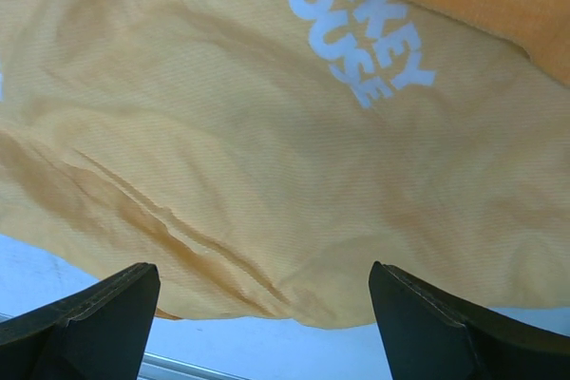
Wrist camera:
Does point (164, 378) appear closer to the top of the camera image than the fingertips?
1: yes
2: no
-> 2
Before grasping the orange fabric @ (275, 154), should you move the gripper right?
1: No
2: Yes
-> 2
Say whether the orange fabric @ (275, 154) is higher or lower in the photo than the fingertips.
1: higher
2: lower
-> 1
